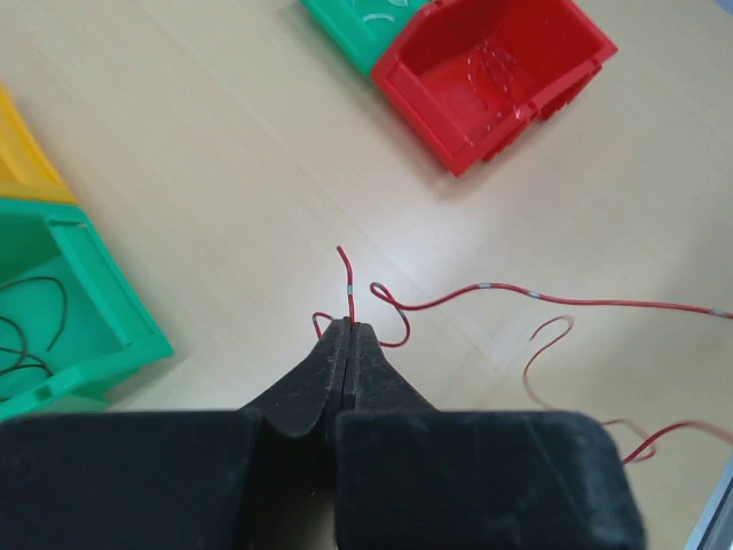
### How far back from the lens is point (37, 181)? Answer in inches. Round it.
Somewhere near 11in.

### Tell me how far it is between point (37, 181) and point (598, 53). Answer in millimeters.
Best guess: 436mm.

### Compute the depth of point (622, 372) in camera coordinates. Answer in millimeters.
Around 369mm.

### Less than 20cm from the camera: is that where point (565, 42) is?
No.

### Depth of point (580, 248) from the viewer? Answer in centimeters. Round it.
About 40cm.

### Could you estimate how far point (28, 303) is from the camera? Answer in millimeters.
Maybe 291mm.

